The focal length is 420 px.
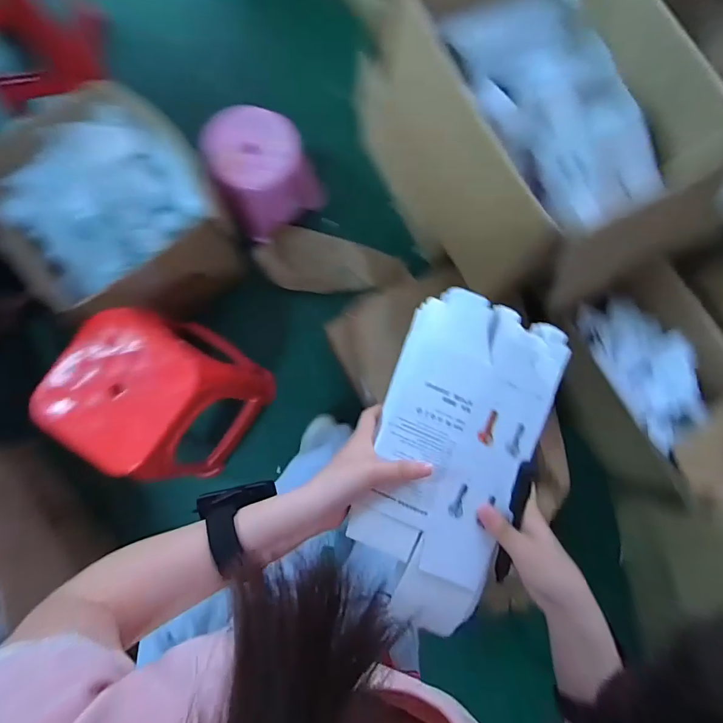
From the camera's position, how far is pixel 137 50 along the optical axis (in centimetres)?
100.9

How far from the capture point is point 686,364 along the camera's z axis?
1063 mm

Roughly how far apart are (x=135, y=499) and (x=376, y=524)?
3.255 ft

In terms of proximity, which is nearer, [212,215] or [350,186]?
[212,215]

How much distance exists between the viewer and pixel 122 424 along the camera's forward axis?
0.828 metres

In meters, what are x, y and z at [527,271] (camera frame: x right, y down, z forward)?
(0.266, -0.145, 0.671)

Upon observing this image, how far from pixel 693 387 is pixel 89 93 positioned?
67.18 inches

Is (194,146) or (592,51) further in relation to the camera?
(194,146)

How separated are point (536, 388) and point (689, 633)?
98.1 cm

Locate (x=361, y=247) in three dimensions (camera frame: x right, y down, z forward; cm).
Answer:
(-0.1, -34.8, 127.7)

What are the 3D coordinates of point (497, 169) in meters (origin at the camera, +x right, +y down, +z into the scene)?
(0.201, -0.283, 0.616)

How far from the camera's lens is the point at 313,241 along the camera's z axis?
1.304 metres

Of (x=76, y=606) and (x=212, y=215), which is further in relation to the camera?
(x=212, y=215)

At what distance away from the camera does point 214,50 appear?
3.313ft

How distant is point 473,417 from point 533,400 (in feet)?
0.197

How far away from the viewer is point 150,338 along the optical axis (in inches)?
36.14

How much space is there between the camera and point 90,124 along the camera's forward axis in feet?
3.578

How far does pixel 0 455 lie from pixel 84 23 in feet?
4.450

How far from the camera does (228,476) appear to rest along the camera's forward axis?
1241 millimetres

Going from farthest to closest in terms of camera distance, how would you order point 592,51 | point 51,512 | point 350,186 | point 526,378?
point 350,186 → point 51,512 → point 592,51 → point 526,378

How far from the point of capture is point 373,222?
123.3 centimetres

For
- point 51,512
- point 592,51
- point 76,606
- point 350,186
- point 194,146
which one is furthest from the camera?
point 350,186

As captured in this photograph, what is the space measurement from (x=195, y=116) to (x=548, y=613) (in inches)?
49.16
